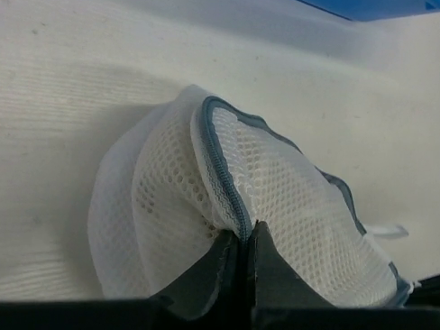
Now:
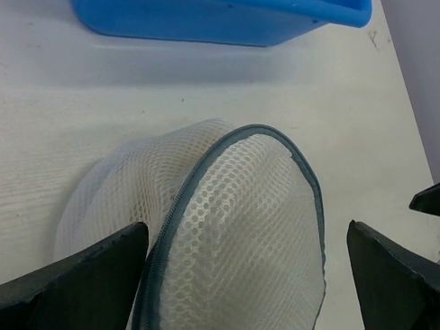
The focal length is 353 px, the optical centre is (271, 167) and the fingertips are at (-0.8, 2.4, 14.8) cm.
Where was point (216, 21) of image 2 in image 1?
out of view
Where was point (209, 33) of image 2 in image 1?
out of view
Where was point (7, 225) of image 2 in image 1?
[50, 154]
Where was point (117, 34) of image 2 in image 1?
out of view
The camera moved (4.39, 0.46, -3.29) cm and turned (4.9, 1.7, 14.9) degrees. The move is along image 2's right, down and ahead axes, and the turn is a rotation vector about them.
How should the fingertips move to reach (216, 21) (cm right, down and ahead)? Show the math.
Match in image 1: out of view, so can't triangulate
Estimated depth ≈ 30.4 cm
Right of the camera = (x - centre x) · depth / focal length = (216 - 271) · 30.4 / 353 = -4.7 cm
Down from the camera = (y - centre y) · depth / focal length = (21 - 167) · 30.4 / 353 = -12.6 cm
From the fingertips = (right, down, depth) - fingertips = (-4.7, -12.6, 30.4) - (-0.8, 2.4, 14.8) = (-3.9, -15.0, 15.6) cm
Between the fingers? no
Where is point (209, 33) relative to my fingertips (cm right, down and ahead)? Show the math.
Match in image 1: out of view, so can't triangulate
Estimated depth ≈ 33.9 cm
Right of the camera = (x - centre x) · depth / focal length = (209 - 271) · 33.9 / 353 = -6.0 cm
Down from the camera = (y - centre y) · depth / focal length = (33 - 167) · 33.9 / 353 = -12.9 cm
From the fingertips = (right, down, depth) - fingertips = (-6.0, -12.9, 33.9) - (-0.8, 2.4, 14.8) = (-5.2, -15.3, 19.1) cm
Between the fingers? no
